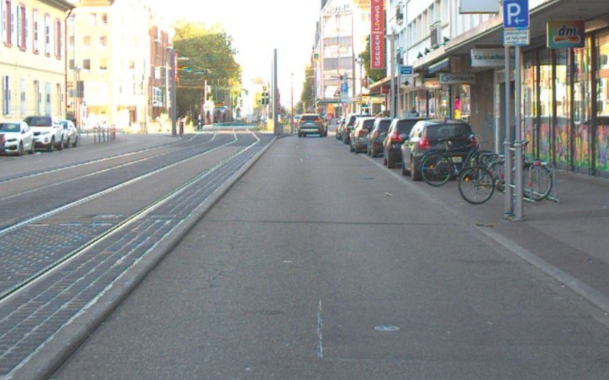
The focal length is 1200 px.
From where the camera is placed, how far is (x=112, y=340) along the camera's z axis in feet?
28.0

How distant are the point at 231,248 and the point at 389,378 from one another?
23.9 ft

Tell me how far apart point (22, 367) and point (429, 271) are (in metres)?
6.17

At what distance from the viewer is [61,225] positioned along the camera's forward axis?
55.5 ft

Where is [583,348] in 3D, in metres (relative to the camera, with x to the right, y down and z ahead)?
(1.95, 1.05, 8.45)

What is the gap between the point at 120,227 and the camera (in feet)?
54.7

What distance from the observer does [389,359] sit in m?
7.89

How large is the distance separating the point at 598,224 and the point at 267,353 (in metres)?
9.83

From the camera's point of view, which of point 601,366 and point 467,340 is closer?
point 601,366

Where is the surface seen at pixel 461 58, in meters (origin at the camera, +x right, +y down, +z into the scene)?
(5.69, -4.56, 43.36)

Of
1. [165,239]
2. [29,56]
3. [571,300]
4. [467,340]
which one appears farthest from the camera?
[29,56]

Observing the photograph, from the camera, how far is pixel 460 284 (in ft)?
37.7

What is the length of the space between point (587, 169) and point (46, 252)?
17.5 m

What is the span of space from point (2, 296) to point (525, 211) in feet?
36.5

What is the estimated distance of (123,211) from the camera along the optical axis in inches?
755

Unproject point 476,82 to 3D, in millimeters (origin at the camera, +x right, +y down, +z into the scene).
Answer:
(6375, -3783, 44097)

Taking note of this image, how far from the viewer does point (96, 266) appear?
12.0m

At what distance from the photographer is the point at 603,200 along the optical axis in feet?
67.9

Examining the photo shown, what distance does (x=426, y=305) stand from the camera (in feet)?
33.6

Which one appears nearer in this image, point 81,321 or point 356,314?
point 81,321

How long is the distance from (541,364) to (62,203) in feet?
46.9

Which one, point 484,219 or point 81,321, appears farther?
point 484,219

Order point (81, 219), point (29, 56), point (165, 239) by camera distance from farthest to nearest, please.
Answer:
point (29, 56)
point (81, 219)
point (165, 239)
